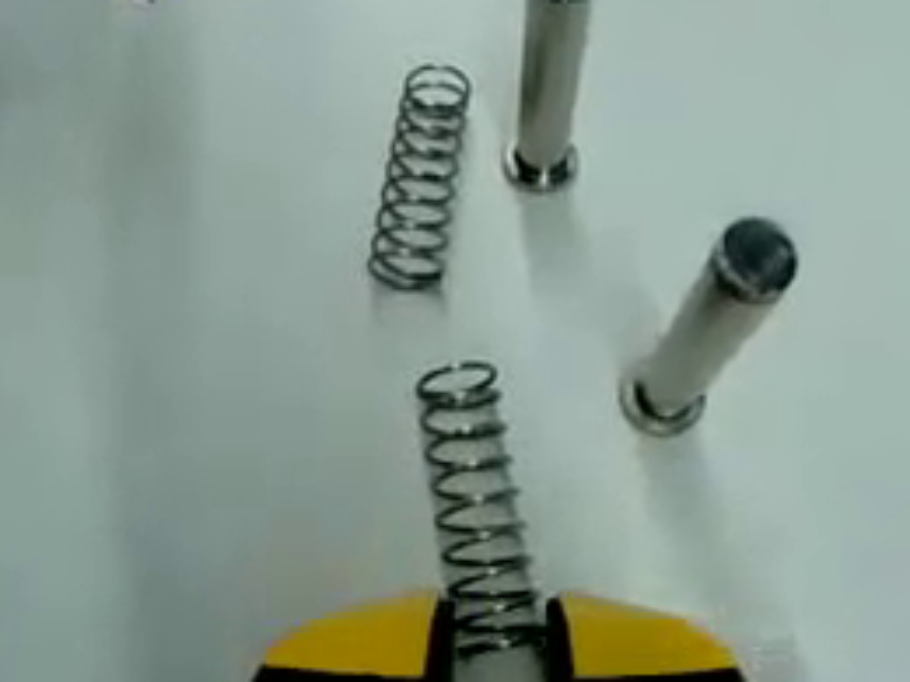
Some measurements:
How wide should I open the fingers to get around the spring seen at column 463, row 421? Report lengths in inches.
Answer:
0.6in
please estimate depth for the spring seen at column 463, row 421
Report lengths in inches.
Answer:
5.4in
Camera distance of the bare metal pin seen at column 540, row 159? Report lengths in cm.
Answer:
15.7cm
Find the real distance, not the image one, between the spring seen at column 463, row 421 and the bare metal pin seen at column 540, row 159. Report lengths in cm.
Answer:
5.8cm
